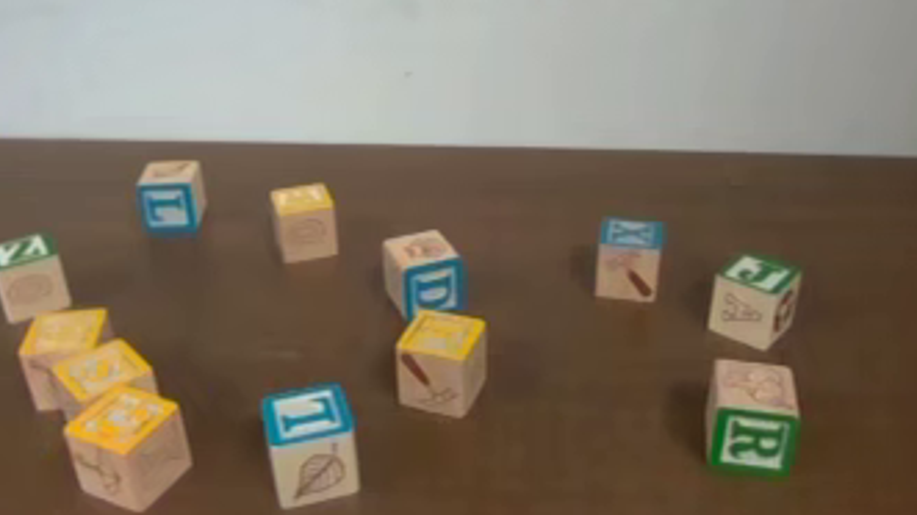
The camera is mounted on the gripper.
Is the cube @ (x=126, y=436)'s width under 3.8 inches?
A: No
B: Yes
B
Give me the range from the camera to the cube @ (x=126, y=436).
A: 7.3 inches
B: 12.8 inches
B
